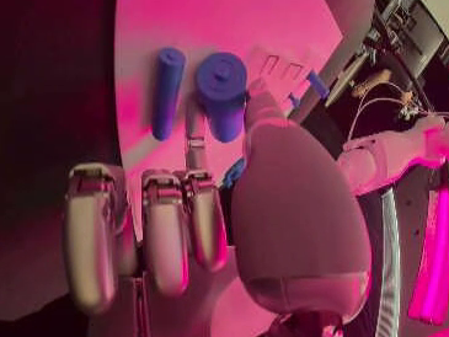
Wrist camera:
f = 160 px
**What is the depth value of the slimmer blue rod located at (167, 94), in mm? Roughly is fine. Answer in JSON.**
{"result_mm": 83}

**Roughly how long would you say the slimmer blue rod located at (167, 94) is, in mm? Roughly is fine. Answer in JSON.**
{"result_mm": 50}

